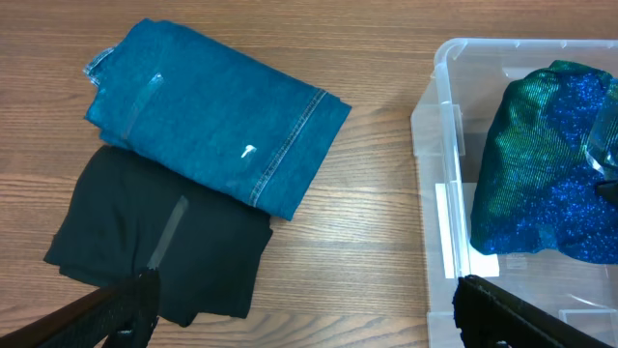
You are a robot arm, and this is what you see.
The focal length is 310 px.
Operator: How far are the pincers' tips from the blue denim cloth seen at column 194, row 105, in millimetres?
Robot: 344 millimetres
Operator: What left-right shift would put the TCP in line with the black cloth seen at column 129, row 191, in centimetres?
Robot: 21.7 centimetres left
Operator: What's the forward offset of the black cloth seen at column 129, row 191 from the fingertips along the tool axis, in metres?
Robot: 0.256 metres
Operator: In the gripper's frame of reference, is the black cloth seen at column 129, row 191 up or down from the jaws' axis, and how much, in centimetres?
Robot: 11.1 centimetres down
